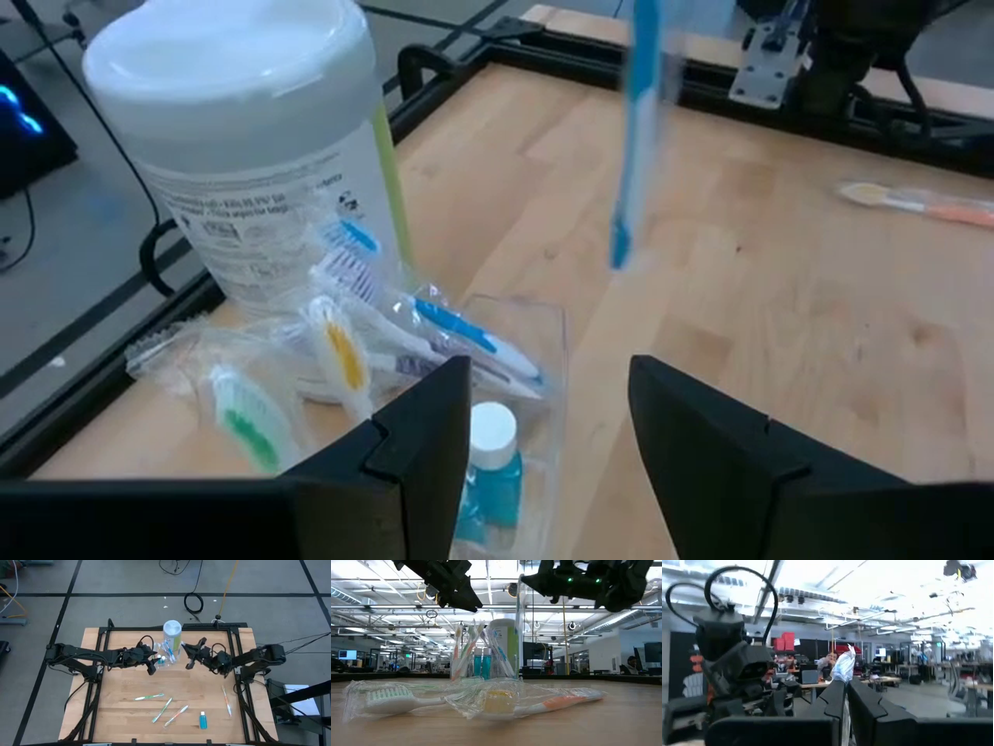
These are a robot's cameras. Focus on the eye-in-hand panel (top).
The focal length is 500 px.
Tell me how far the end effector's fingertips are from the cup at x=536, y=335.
Approximately 9.6 inches.
